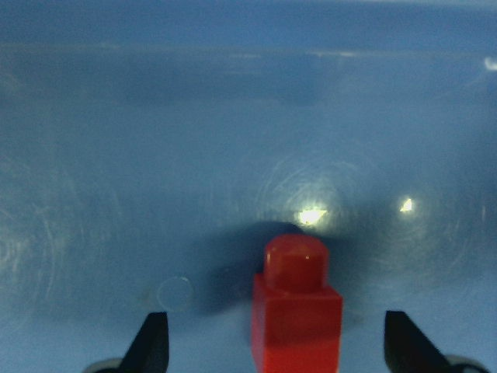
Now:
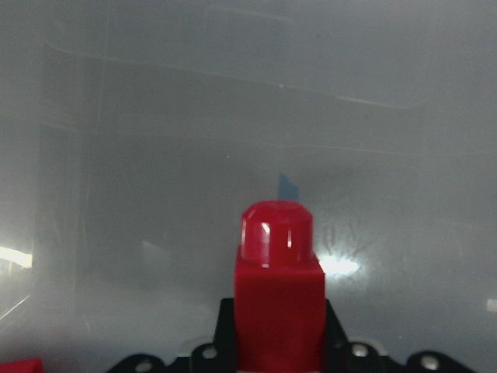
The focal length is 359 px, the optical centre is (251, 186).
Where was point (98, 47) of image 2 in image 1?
out of view
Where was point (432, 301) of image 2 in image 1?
out of view
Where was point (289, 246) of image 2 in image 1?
moved
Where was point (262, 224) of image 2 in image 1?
moved
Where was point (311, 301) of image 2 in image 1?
moved
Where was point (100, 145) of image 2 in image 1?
out of view
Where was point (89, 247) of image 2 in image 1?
out of view
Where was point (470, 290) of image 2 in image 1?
out of view
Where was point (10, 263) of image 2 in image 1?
out of view
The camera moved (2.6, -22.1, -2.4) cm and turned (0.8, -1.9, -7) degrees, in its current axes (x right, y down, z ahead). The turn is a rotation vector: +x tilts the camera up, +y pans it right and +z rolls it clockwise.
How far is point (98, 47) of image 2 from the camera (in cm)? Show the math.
In image 1: out of view, so can't triangulate
Depth ≈ 15.3 cm
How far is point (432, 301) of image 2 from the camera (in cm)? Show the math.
In image 1: out of view, so can't triangulate
Depth ≈ 18.0 cm
